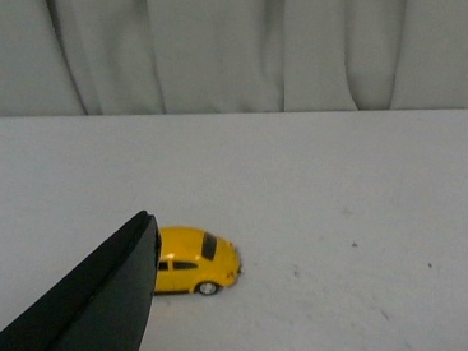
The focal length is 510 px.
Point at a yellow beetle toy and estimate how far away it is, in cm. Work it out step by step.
Pixel: (197, 261)
Edges: (197, 229), (197, 291)
Size in the image = 291 − 229 = 62 px
Actual size ≈ 4.5 cm
Depth = focal length × actual size ÷ size in the image = 510 × 4.5 ÷ 62 = 37.0 cm
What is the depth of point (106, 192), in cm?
52.3
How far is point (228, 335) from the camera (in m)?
0.368
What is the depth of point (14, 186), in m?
0.531
